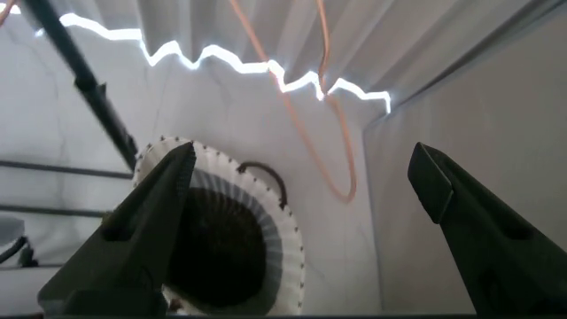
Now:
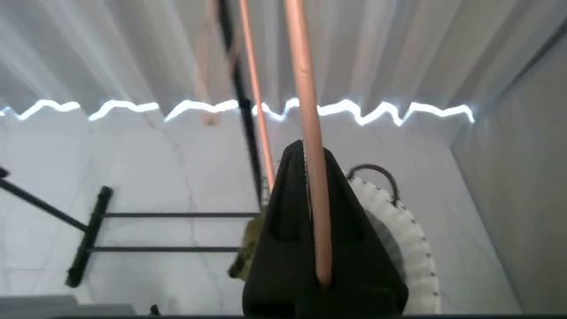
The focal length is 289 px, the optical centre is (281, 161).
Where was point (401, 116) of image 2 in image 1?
[325, 90]
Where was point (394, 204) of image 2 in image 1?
[281, 206]
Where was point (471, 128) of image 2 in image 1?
[385, 117]
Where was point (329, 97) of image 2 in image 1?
[252, 54]
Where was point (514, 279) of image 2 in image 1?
[382, 265]
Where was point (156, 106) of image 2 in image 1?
[18, 11]
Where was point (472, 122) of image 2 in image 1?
[388, 111]
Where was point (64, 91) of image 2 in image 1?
out of view
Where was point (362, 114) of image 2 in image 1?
[286, 81]
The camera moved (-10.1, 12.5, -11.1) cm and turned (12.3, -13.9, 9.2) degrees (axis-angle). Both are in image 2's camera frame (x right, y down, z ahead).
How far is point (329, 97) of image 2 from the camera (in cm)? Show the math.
In image 1: (252, 54)
Lens distortion: small
Without the rotation = (252, 54) rotated by (-12.3, 13.9, -9.2) degrees = (311, 120)
Shift in y = 120 − 97 = 23 px
Pixels from centre = 120 − 161 = -41 px
Depth = (focal length × move down − pixels from centre × move ahead) ÷ shift = (289 × 12.5 − (-41) × (-11.1)) ÷ 23 = (3612.5 − 455.1) ÷ 23 = 3157.4 ÷ 23 = 137.3 cm
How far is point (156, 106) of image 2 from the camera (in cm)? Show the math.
In image 1: (18, 11)
Lens distortion: too large to triangulate
Depth by eye ≈ 148.4 cm
